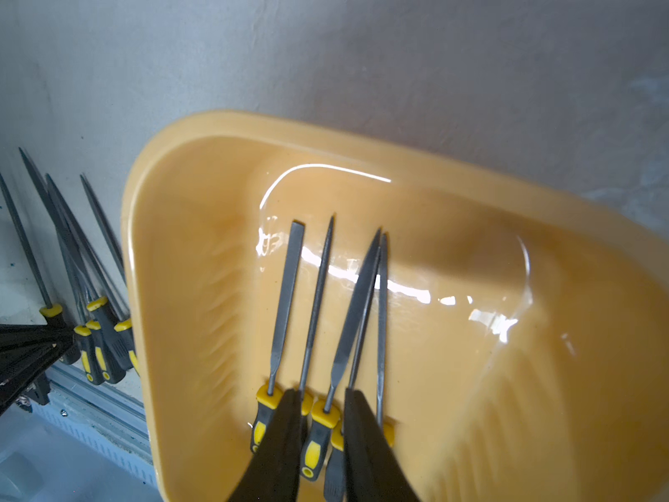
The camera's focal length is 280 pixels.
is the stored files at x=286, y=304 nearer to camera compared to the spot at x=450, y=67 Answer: no
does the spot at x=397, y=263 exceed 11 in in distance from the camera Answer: no
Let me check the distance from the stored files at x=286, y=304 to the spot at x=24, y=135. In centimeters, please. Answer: about 22.5 cm
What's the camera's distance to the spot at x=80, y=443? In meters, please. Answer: about 0.355 m
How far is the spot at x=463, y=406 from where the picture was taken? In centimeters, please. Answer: about 15.1 cm
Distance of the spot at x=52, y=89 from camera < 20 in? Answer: yes
